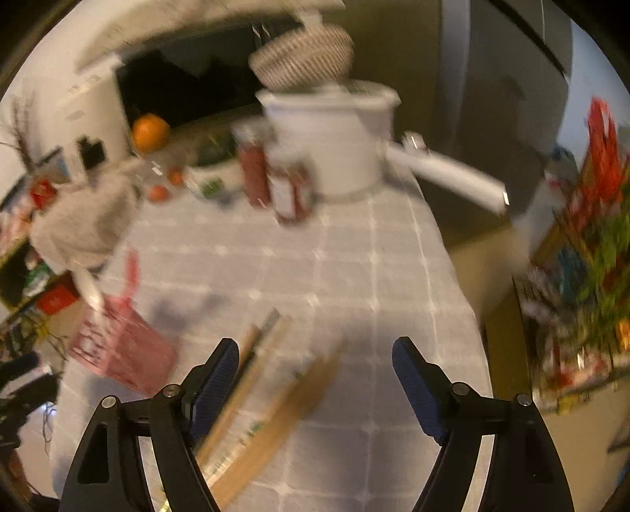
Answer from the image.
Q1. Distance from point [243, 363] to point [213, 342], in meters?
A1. They're about 0.046 meters apart.

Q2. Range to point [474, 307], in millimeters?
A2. Roughly 603 millimeters from the viewpoint.

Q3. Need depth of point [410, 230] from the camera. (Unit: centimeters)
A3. Point [410, 230] sits about 34.7 centimeters away.

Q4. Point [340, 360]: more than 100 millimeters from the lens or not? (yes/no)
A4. yes

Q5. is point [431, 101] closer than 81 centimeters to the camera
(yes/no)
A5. yes

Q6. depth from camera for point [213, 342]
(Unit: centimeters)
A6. It's roughly 25.0 centimeters from the lens.

